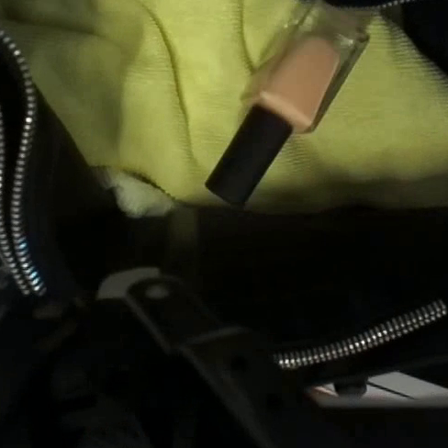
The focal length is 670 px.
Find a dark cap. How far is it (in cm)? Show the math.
Location: (264, 130)
Edge pixels: (221, 197), (274, 115)
Apparent size = sqrt((274 - 221)**2 + (197 - 115)**2) = 98 px
Physical size ~ 3.9 cm
Distance from the camera = focal length * physical size / apparent size = 670 * 3.9 / 98 = 26.7 cm
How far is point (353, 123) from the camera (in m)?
0.29
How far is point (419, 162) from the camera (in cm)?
28.9
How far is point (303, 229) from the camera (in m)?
0.28
